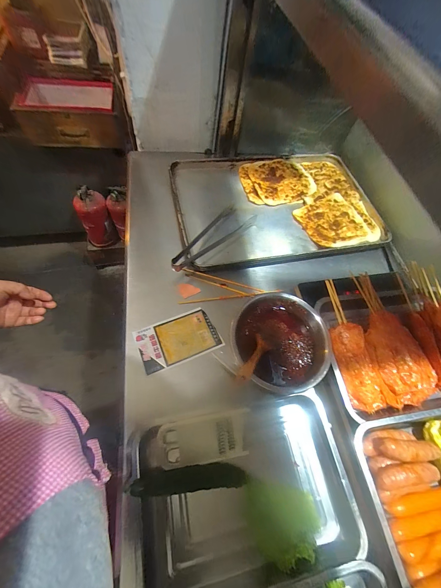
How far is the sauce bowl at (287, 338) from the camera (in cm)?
49.4
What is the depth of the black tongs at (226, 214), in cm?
64.2
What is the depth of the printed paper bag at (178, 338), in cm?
53.3
